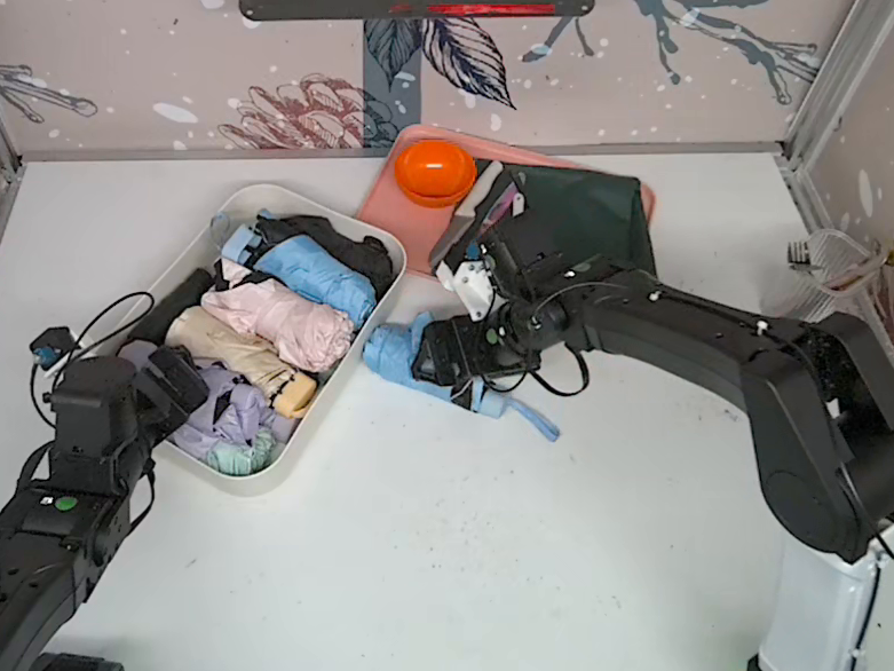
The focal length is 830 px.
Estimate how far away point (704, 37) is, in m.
1.16
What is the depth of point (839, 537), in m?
0.50
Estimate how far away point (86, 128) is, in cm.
124.7
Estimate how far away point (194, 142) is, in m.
1.26
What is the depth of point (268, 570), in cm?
86.1
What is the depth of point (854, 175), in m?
1.15
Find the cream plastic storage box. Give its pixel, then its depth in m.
(255, 197), 1.083 m
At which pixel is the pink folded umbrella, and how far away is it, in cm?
(311, 336), 90.2 cm
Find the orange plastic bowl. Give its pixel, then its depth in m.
(429, 173), 1.151 m
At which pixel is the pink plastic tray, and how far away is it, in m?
(406, 223), 1.152 m
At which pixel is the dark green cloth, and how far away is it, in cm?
(598, 223), 113.3 cm
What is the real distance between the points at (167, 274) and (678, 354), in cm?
61.1
